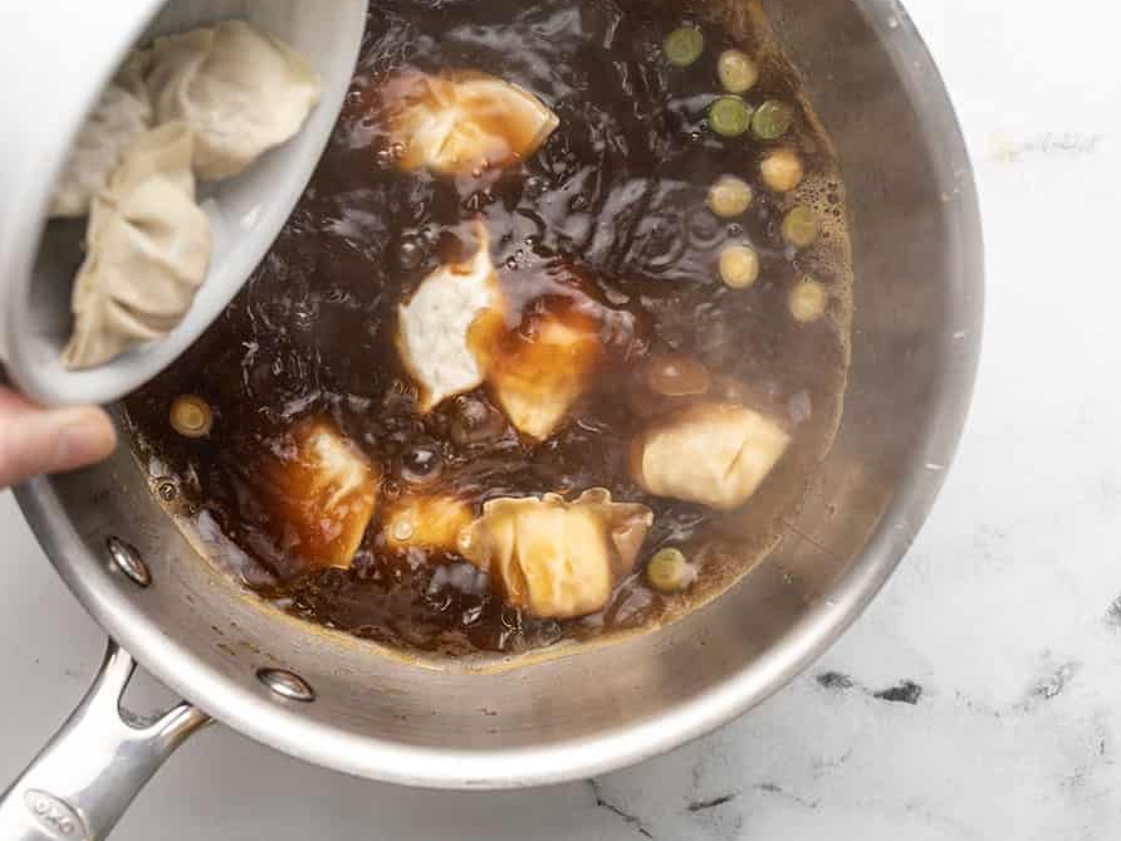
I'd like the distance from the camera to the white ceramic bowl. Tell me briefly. Approximately 389 millimeters.
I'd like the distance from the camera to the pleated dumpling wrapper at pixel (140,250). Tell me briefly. Approximately 425 millimeters.
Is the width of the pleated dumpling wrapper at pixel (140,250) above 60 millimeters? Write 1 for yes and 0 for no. 0
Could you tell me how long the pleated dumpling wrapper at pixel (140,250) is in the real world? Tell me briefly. close to 54 millimeters
